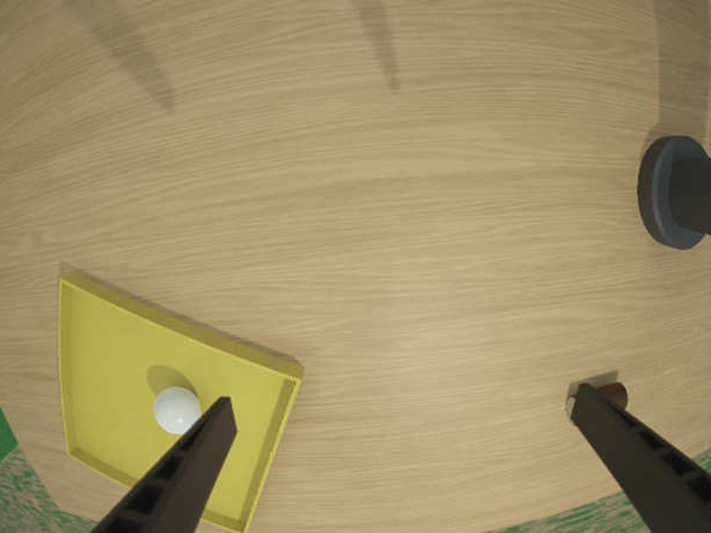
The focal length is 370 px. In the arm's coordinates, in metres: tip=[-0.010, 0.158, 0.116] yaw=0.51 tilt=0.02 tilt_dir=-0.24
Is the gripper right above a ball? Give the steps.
Ball: pixel (176, 410)
Going straight down, the gripper lands at: (380, 277)
Error right in the picture ≈ -0.141 m
Error up in the picture ≈ -0.082 m
Picture right, in the arm's axes = (cos(yaw), sin(yaw)) = (cos(0.51), sin(0.51)) = (0.873, 0.488)
Picture up, in the arm's axes = (-sin(yaw), cos(yaw)) = (-0.488, 0.873)
Move = error right × picture right + error up × picture up = -0.141 × (0.873, 0.488) + (-0.082) × (-0.488, 0.873) = (-0.083, -0.140) m
New position = tip + move = (-0.010, 0.158) + (-0.083, -0.140) = (-0.093, 0.018) m
Distance to move = √((-0.083)² + (-0.140)²) = 0.163 m
Lined up (within 0.02 m)? 0.163 ≥ 0.02, so no
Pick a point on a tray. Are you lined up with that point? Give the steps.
Tray: pixel (150, 361)
Going straight down, the gripper lands at: (380, 277)
Error right in the picture ≈ -0.172 m
Error up in the picture ≈ -0.060 m
Picture right, in the arm's axes = (cos(yaw), sin(yaw)) = (cos(0.51), sin(0.51)) = (0.873, 0.488)
Picture up, in the arm's axes = (-sin(yaw), cos(yaw)) = (-0.488, 0.873)
Move = error right × picture right + error up × picture up = -0.172 × (0.873, 0.488) + (-0.060) × (-0.488, 0.873) = (-0.121, -0.136) m
New position = tip + move = (-0.010, 0.158) + (-0.121, -0.136) = (-0.131, 0.022) m
Distance to move = √((-0.121)² + (-0.136)²) = 0.182 m
Lined up (within 0.02 m)? 0.182 ≥ 0.02, so no
